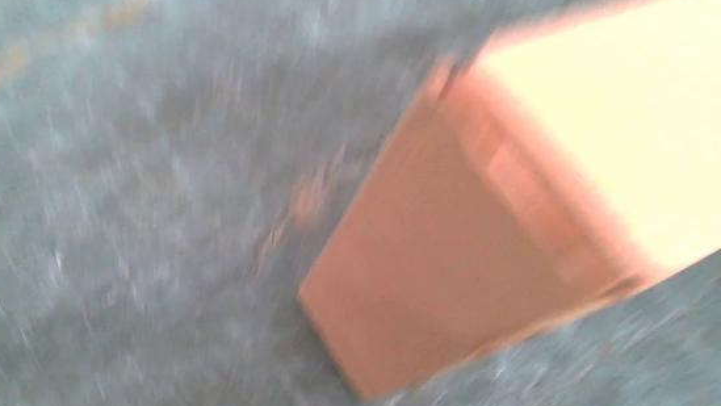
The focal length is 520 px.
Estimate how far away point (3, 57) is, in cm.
17.4
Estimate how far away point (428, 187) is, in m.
0.084
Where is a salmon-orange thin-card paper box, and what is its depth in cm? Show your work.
Position in the image: (544, 184)
Opposite edges: (476, 57), (582, 313)
Apparent span = √((582 - 476)² + (313 - 57)²) = 277 px
Physical span ≈ 3.7 cm
Depth = focal length · physical span / apparent span = 520 · 3.7 / 277 = 6.9 cm
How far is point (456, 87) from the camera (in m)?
0.071
